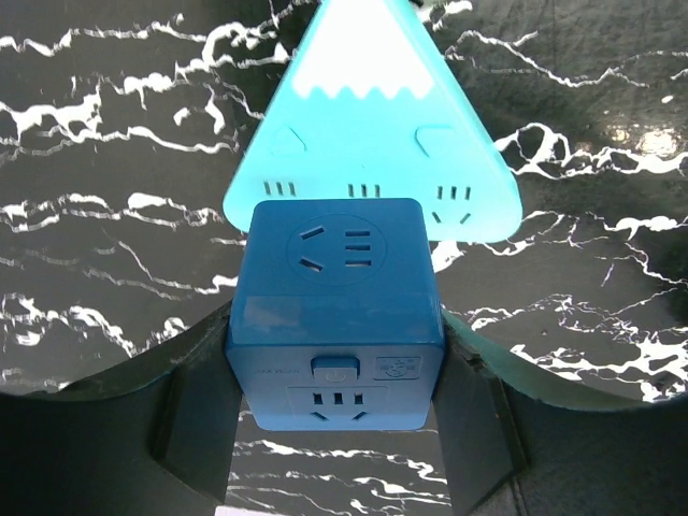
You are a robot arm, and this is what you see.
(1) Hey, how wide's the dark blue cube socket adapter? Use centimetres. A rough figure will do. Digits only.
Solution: 6
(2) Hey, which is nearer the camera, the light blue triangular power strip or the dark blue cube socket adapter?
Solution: dark blue cube socket adapter
